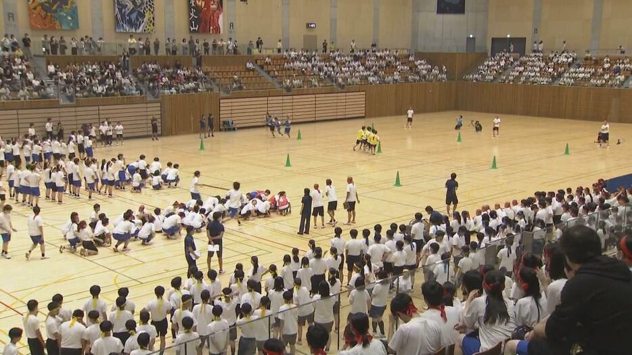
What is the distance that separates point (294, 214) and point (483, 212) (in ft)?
24.3

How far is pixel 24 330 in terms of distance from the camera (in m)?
12.3

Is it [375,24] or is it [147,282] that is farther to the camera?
[375,24]

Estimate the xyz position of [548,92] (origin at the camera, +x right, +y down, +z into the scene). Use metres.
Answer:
(20.38, -7.48, 58.16)

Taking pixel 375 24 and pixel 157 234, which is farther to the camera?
pixel 375 24

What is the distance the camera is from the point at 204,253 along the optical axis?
18734 millimetres

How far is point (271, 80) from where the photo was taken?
2044 inches

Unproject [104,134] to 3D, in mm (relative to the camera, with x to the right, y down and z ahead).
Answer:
(-12205, -2461, 38281)

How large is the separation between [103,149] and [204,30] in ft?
56.4

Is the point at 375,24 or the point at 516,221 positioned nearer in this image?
the point at 516,221

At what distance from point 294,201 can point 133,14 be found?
2824 centimetres

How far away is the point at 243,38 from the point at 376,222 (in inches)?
1413

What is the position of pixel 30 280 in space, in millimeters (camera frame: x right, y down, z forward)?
(-7018, 2541, 16281)

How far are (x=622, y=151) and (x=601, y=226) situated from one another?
26.3 meters

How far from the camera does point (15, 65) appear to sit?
38.7m

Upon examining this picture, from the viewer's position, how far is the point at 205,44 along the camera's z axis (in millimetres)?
49469

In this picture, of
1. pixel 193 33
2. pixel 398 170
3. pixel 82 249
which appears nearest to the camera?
pixel 82 249

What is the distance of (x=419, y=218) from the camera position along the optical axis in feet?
54.0

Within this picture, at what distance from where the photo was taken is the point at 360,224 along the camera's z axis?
22.0 metres

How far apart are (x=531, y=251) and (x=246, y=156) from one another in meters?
24.1

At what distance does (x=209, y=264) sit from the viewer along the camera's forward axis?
16.8m

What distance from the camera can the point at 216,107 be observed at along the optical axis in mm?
46812

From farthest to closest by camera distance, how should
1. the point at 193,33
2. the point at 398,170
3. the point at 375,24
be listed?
the point at 375,24
the point at 193,33
the point at 398,170
